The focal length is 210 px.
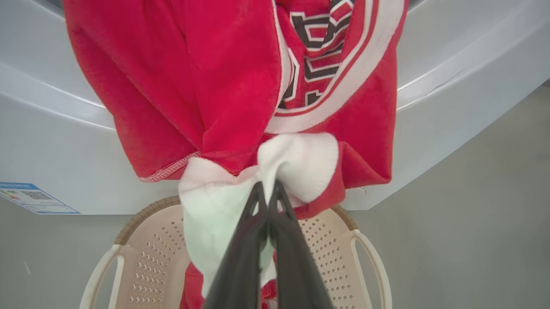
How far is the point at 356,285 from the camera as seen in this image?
0.734 ft

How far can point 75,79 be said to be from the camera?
148mm

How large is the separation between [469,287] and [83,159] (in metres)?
0.673

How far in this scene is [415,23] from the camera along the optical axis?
139 millimetres

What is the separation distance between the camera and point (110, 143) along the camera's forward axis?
0.188m

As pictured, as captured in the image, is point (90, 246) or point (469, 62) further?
point (90, 246)

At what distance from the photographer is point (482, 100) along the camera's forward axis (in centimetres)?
18.3

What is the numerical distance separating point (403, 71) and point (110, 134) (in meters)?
0.256

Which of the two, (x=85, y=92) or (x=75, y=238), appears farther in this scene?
(x=75, y=238)

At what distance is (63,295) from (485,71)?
55.5 centimetres

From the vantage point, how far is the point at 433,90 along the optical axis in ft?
0.555

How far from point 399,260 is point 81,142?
20.66 inches

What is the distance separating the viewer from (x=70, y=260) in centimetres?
30.3

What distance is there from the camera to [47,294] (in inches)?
10.79

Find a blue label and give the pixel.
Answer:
(35,199)

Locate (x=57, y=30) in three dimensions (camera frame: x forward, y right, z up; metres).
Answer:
(0.121, -0.135, 0.076)

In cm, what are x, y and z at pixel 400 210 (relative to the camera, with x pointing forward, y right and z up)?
(46.6, 28.9, -13.4)
